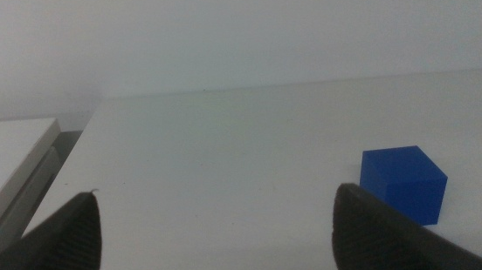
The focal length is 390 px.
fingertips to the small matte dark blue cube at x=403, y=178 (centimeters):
25.4
